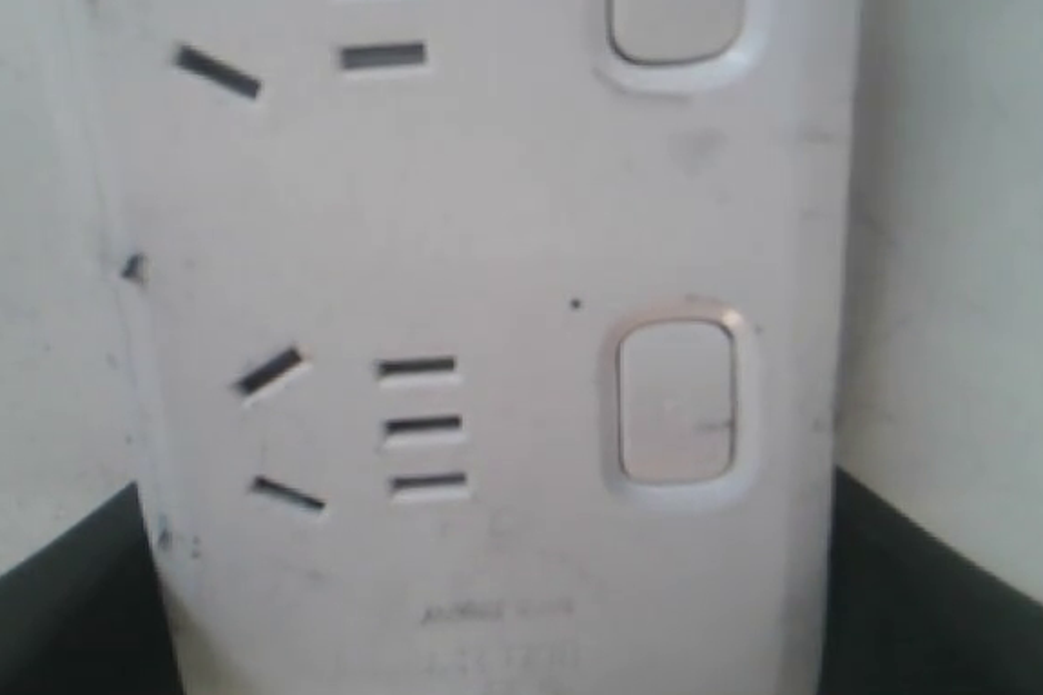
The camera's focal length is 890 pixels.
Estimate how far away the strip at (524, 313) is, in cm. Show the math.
Actual span ≈ 5.6 cm
Edge pixels: (122, 313), (840, 313)
Apparent span = 840 - 122 = 718 px
Distance from the camera = focal length · actual span / apparent span = 890 · 5.6 / 718 = 6.9 cm
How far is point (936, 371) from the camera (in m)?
0.11
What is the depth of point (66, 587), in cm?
6.7
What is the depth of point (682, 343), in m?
0.07
